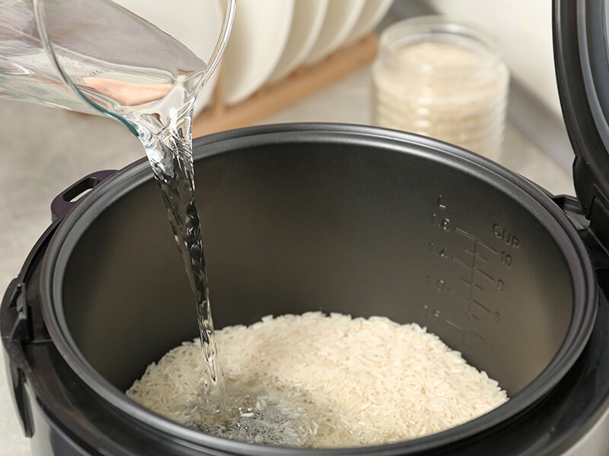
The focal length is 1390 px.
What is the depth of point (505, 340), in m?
0.734
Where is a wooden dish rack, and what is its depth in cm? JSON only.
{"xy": [284, 90], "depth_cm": 105.9}
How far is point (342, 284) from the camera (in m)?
0.787
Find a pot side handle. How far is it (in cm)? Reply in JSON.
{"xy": [77, 193], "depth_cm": 70.8}
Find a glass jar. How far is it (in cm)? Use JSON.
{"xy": [442, 83], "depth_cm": 94.1}
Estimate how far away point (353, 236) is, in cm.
76.9
